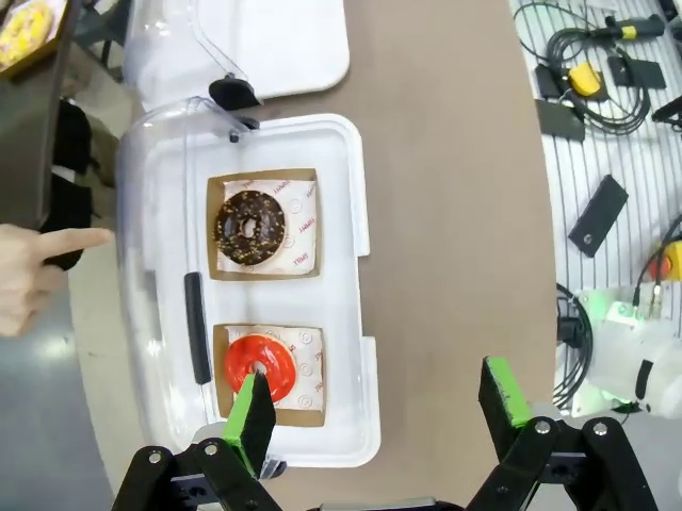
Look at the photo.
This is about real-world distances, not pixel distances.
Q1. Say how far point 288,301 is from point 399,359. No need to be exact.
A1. 0.16m.

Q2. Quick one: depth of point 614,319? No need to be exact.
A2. 0.53m.

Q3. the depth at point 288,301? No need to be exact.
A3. 0.48m.

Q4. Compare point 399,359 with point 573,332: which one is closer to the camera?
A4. Point 399,359.

